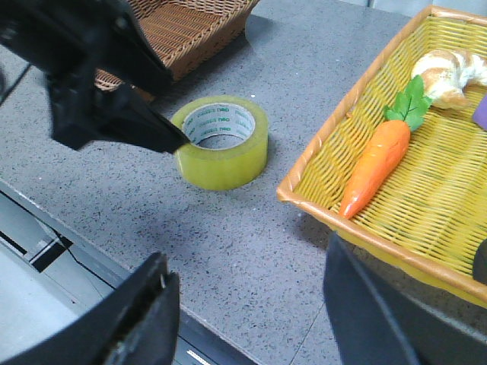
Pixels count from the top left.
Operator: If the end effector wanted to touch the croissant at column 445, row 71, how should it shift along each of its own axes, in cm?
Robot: right: 23.3, then up: 2.7, then forward: 36.0
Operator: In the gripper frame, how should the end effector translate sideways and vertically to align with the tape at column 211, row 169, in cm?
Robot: left: 3.5, then down: 6.1
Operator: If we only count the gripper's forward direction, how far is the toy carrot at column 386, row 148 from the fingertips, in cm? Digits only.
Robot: 27.5
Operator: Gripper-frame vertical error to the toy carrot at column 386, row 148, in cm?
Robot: down: 4.1
